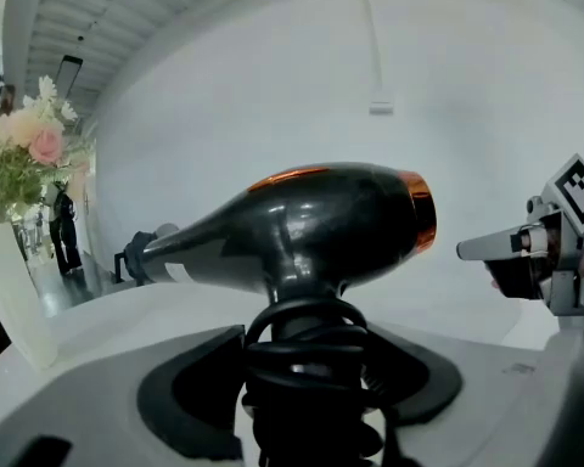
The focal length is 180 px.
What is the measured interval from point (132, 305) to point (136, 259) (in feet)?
3.100

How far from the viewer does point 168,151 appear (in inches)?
39.17

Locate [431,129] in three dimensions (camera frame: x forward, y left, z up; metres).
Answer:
(0.520, -0.502, 0.381)

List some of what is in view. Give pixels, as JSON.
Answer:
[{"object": "coiled handle", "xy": [309, 397]}]

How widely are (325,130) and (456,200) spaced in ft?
1.837

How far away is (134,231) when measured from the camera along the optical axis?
131.3 centimetres

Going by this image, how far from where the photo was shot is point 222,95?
792 millimetres

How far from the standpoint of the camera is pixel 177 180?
3.288 feet

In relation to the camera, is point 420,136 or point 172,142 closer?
point 420,136

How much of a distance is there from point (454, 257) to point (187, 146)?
140.3 centimetres

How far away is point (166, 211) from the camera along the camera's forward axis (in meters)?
1.087

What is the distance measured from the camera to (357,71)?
22.33 inches

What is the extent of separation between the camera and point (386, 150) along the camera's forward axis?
59.7cm

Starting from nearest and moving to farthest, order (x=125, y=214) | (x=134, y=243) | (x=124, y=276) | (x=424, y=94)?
(x=424, y=94), (x=134, y=243), (x=124, y=276), (x=125, y=214)

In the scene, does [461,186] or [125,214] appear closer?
[461,186]

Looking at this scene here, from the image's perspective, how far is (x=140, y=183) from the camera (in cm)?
116.8

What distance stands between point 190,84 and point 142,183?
792 millimetres

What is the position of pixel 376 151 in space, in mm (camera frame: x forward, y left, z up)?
(611, -310, 304)
